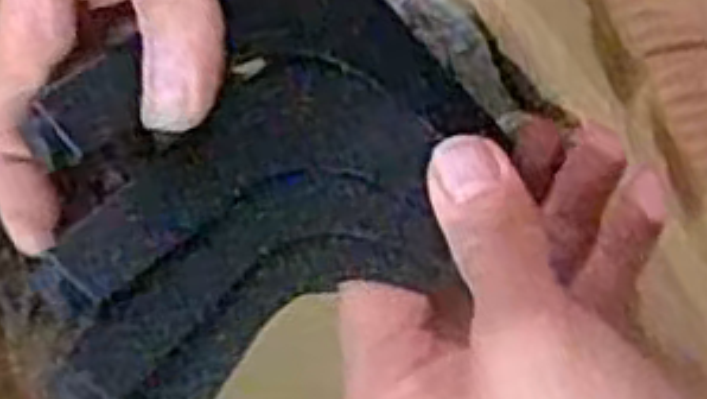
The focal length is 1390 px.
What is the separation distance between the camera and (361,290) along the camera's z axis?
0.35 meters

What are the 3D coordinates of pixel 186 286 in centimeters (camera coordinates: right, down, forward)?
(-4.3, 2.2, 35.5)

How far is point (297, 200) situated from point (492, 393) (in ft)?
0.28

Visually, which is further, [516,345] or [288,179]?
[288,179]

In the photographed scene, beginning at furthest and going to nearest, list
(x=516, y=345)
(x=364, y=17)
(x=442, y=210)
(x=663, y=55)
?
1. (x=663, y=55)
2. (x=364, y=17)
3. (x=442, y=210)
4. (x=516, y=345)

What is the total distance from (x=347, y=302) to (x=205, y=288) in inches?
1.50

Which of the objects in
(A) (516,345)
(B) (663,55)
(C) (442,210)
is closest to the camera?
(A) (516,345)

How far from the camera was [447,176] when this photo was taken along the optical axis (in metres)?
0.34

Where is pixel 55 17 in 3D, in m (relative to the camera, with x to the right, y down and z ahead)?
(-0.075, -0.046, 0.351)

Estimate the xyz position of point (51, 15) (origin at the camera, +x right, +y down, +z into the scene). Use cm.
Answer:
(-7.7, -4.7, 35.1)

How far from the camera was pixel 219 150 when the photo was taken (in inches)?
14.40

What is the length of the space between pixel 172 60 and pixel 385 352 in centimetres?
8.7

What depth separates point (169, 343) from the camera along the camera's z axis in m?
0.35

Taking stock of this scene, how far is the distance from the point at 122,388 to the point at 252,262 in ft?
0.15

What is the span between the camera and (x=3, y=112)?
0.35 meters

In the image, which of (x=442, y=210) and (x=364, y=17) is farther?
(x=364, y=17)

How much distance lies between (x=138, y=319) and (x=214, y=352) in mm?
21

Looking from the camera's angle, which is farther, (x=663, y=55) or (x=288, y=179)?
(x=663, y=55)

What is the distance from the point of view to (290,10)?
374mm

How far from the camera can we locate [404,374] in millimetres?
324

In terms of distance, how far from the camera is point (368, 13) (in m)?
0.38

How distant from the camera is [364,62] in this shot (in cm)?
37.1

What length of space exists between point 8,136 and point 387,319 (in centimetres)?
10.7
